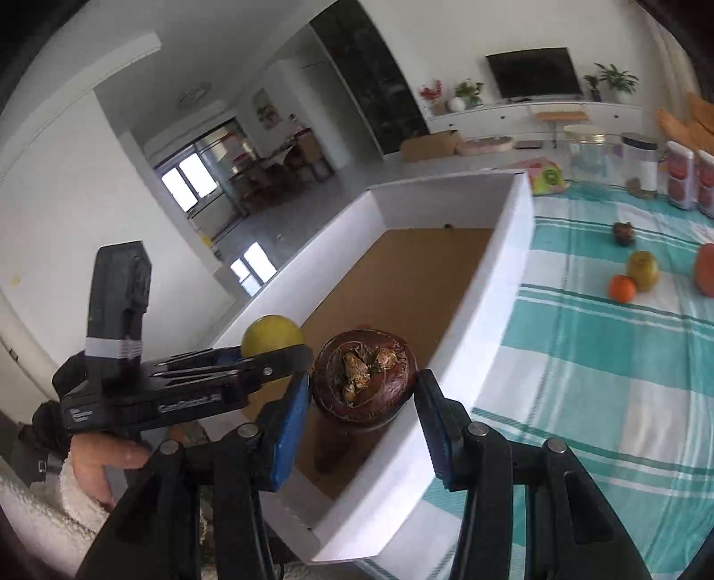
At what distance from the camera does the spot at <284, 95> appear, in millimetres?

Somewhere near 3272 mm.

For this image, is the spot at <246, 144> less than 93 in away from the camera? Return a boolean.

False

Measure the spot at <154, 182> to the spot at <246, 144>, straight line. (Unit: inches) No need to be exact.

approx 124 in

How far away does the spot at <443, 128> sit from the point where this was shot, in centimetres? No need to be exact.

It's about 243 cm away.

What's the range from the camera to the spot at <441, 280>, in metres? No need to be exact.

It's about 0.37 m away.

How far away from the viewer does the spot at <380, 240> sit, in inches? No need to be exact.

Approximately 21 in.

